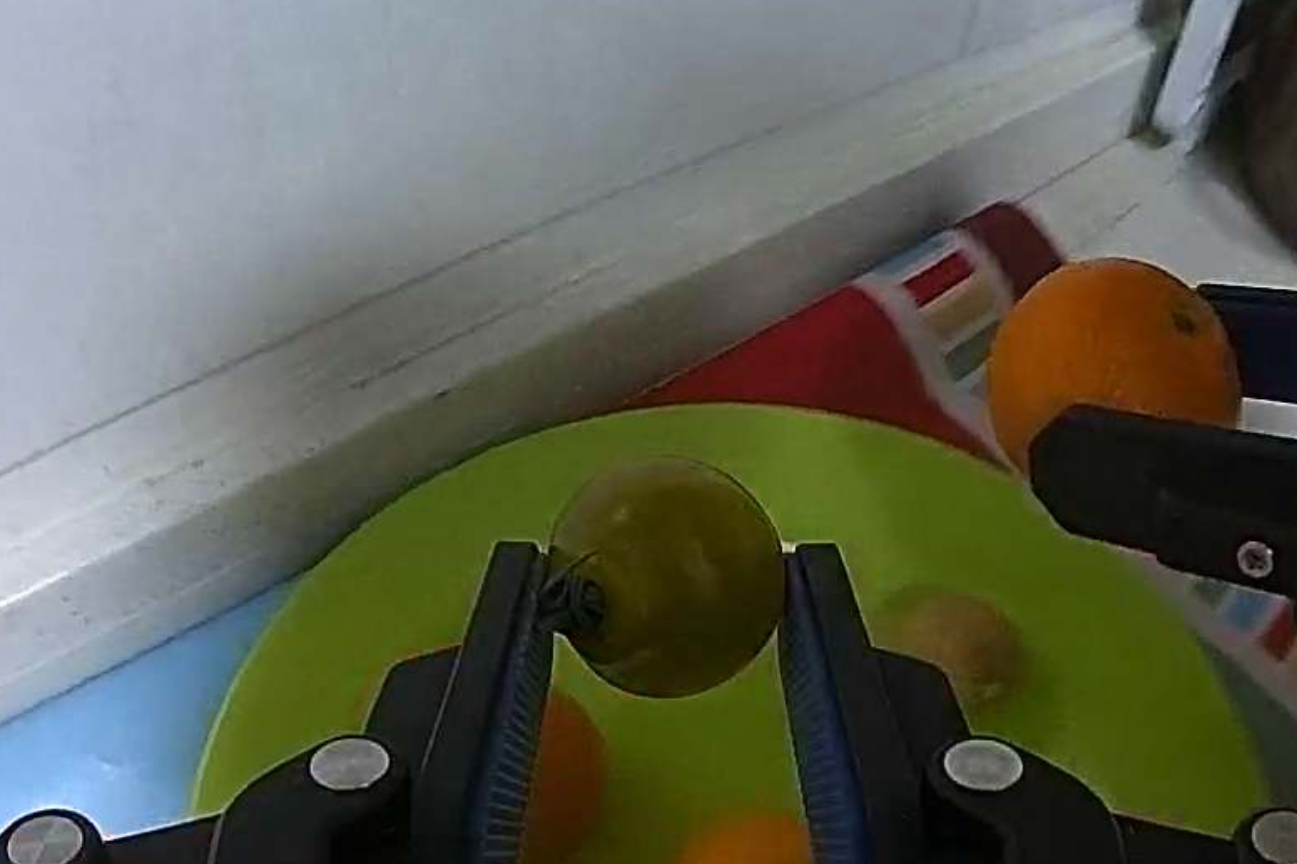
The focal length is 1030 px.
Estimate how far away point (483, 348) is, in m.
0.235
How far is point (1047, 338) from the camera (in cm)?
14.3
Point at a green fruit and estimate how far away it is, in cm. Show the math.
Pixel: (671, 567)
Edges: (666, 460), (666, 696)
Size in the image = 696 − 460 = 236 px
Physical size ≈ 2.7 cm
Distance from the camera = focal length × physical size / size in the image = 1030 × 2.7 / 236 = 11.8 cm
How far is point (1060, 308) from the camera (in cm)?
14.4
